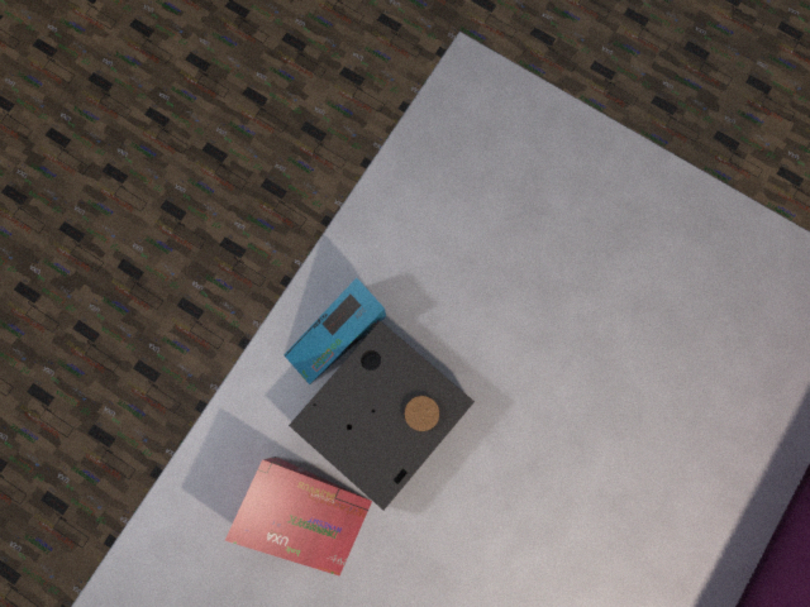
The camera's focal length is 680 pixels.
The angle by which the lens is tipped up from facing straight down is 10 degrees.
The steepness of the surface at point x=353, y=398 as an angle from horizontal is 0 degrees.
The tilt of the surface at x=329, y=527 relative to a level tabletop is 30 degrees.
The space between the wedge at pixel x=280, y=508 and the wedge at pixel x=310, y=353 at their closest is 4 inches.
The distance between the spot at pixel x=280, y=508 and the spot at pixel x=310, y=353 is 8 inches.
